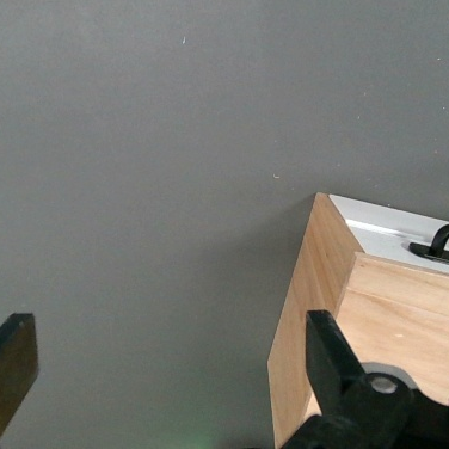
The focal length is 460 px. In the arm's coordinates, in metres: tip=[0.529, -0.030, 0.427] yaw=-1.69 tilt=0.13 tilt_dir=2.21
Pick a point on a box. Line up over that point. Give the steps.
Box: pixel (412, 342)
Spot straight below the gripper: (225, 156)
Error right in the image ≈ 0.169 m
Error up in the image ≈ -0.131 m
Image right, in the arm's axes = (cos(yaw), sin(yaw)) = (cos(-1.69), sin(-1.69)) = (-0.119, -0.993)
Image up, in the arm's axes = (-sin(yaw), cos(yaw)) = (0.993, -0.119)
Move = error right × image right + error up × image up = 0.169 × (-0.119, -0.993) + (-0.131) × (0.993, -0.119) = (-0.150, -0.152) m
Target = tip + move = (0.529, -0.030) + (-0.150, -0.152) = (0.379, -0.182) m
Distance to move = √((-0.150)² + (-0.152)²) = 0.214 m
Lined up before moving (within 0.02 m)? 0.214 ≥ 0.02, so no
